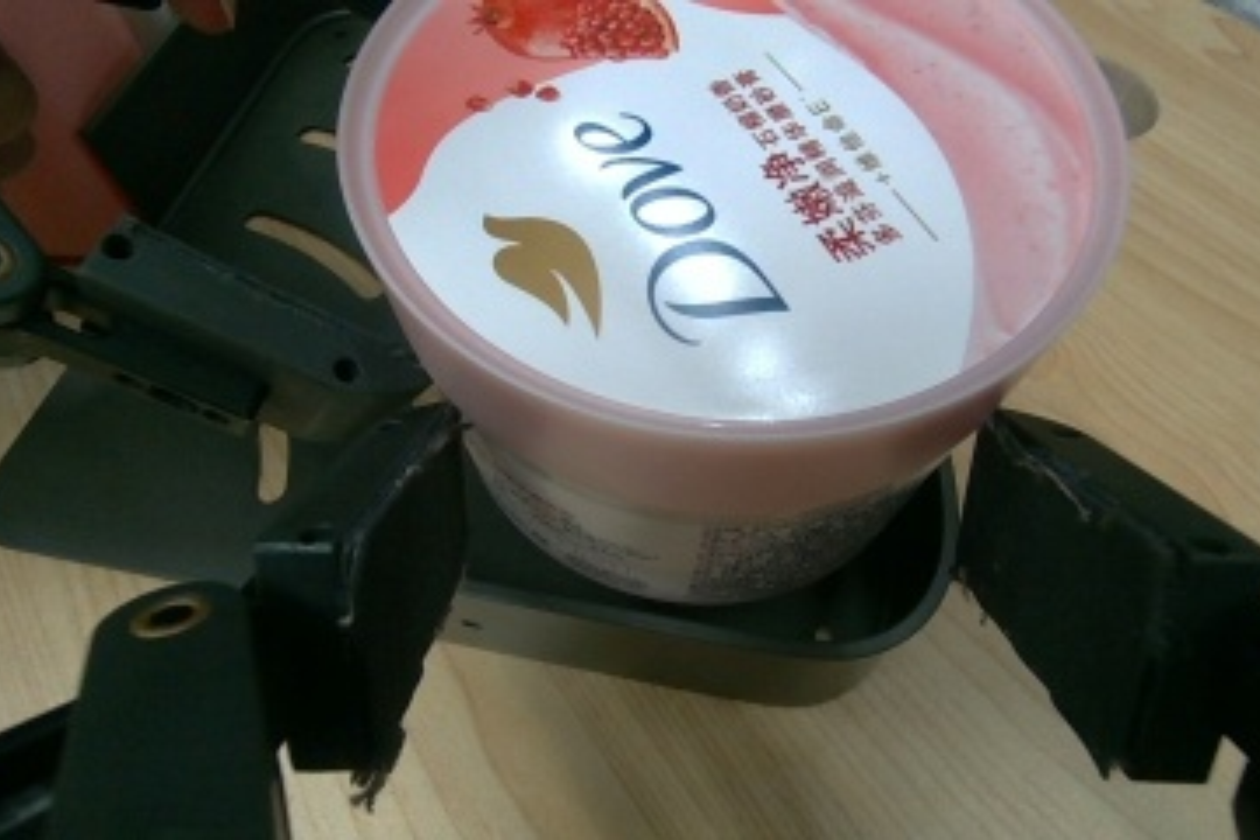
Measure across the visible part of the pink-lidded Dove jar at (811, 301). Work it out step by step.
True size ≈ 6.4 cm
Opposite edges: (393, 301), (1086, 301)
Size in pixels = 1086 - 393 = 693 px
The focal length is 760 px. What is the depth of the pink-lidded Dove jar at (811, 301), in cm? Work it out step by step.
Distance = focal length · true size / size in pixels = 760 · 6.4 / 693 = 7.0 cm
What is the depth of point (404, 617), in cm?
7.4
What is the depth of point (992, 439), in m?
0.089
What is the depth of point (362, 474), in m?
0.076
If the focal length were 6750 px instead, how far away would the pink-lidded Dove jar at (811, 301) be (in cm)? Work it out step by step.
Distance = focal length · true size / size in pixels = 6750 · 6.4 / 693 = 62.3 cm
